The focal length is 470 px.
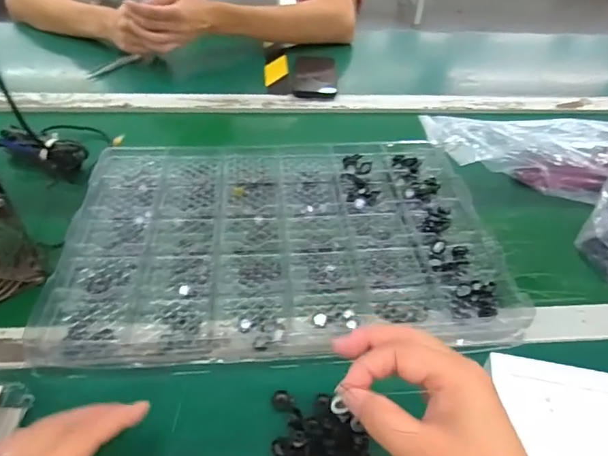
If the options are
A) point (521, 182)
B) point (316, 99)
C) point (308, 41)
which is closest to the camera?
point (521, 182)

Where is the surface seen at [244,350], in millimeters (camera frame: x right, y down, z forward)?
(-53, 110, 427)

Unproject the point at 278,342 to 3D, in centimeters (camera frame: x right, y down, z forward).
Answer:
(-2.2, 10.2, 42.5)

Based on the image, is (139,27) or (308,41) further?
(308,41)

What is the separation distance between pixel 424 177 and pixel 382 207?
0.08 metres

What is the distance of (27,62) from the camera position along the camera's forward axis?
43.25 inches

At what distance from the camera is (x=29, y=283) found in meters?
0.48

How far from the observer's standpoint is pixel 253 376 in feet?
1.38

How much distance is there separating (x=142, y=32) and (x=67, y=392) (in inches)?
24.40

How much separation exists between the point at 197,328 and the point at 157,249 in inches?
4.42

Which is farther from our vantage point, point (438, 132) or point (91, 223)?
point (438, 132)

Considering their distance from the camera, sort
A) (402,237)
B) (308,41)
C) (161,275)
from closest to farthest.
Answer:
(161,275) → (402,237) → (308,41)

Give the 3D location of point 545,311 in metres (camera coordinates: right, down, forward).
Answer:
(0.251, 0.087, 0.485)

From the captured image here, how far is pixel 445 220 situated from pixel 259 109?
371mm

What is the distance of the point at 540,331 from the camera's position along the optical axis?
0.46 m

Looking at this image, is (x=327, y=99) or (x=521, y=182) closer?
(x=521, y=182)

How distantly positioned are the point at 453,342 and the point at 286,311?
0.16m

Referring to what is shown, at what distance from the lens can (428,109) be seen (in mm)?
780

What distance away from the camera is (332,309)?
45.0cm

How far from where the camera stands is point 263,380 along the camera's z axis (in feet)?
1.39

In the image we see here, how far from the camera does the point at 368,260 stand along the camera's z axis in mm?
499

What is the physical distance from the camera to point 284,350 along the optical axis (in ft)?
1.40

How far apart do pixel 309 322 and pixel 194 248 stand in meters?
0.16
